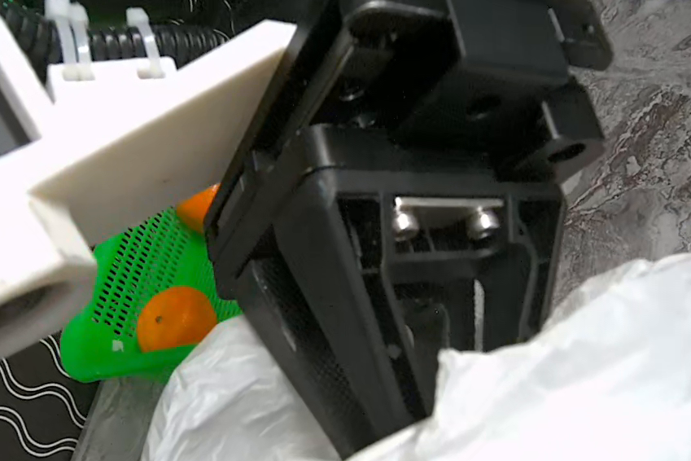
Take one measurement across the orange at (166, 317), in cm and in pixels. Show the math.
Real size ≈ 7.2 cm
Opposite edges: (137, 323), (213, 310)
Size in pixels = sqrt((213 - 137)^2 + (323 - 310)^2) = 77 px
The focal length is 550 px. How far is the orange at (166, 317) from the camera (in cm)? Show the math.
Depth = focal length * real size / size in pixels = 550 * 7.2 / 77 = 51.4 cm
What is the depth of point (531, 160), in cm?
12.1
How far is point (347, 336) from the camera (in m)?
0.109
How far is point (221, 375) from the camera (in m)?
0.146
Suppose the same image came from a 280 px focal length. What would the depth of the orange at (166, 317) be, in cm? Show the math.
Depth = focal length * real size / size in pixels = 280 * 7.2 / 77 = 26.2 cm
